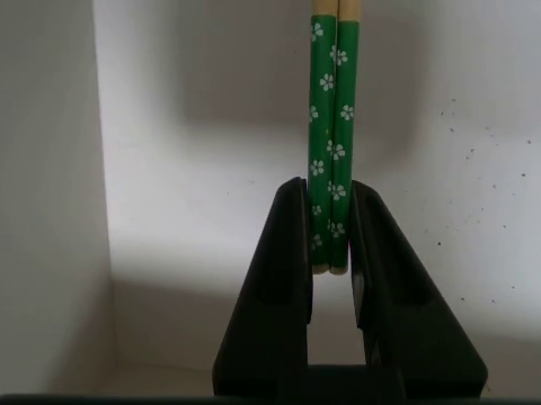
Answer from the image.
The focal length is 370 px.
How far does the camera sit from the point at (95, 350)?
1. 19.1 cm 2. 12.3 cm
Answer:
1
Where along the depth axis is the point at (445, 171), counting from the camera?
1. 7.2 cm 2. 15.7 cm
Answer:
2
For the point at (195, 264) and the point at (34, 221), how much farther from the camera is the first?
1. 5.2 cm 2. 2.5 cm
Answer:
1
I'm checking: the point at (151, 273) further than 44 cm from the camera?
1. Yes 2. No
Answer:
2
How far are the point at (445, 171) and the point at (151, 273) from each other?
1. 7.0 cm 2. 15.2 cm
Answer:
2
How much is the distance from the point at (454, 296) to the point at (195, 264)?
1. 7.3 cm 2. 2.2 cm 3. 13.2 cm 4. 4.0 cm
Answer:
3
